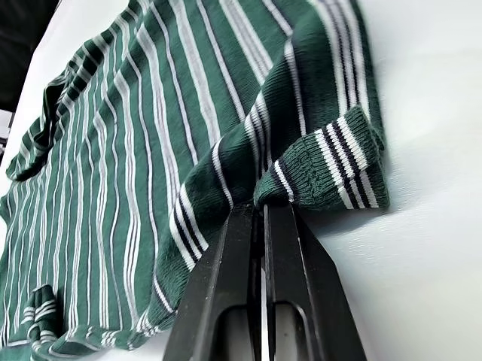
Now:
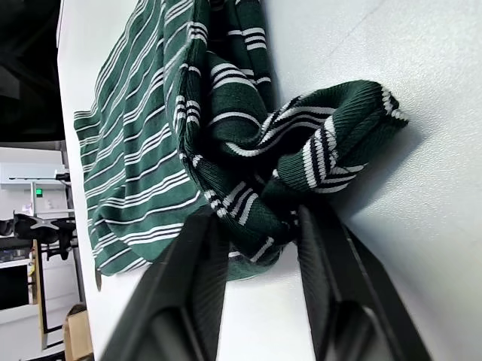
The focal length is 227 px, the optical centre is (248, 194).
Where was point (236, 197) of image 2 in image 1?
moved
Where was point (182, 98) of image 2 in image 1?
moved
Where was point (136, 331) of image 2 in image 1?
on the gripper
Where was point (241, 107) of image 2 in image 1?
moved
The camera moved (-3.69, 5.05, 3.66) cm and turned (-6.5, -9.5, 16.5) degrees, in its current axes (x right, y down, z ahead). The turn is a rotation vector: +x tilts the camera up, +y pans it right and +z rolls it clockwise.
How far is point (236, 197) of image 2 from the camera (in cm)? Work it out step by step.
Match in image 1: it moved, so can't triangulate
Depth ≈ 8.0 cm
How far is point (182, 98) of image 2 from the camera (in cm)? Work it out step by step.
Match in image 1: it moved, so can't triangulate
Depth ≈ 9.0 cm
